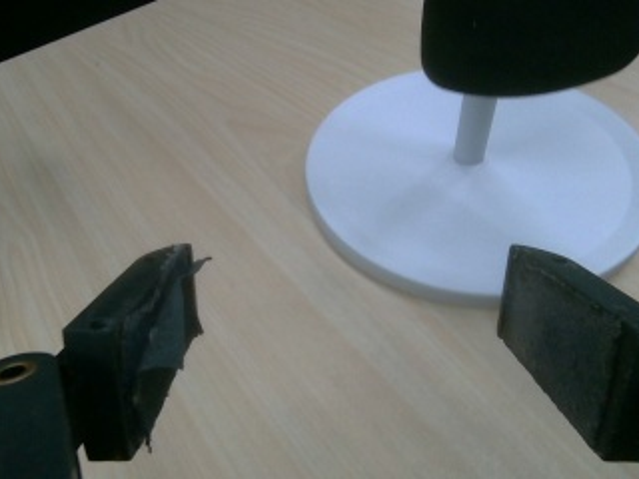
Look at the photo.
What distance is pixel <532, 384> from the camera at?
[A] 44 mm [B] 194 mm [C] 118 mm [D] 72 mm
[B]
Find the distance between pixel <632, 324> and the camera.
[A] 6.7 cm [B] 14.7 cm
[A]
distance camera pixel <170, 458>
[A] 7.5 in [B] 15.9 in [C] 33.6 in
[A]
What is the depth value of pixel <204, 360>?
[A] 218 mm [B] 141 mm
[A]
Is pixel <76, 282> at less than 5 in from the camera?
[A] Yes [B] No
[B]
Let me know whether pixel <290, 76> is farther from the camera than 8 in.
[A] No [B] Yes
[B]
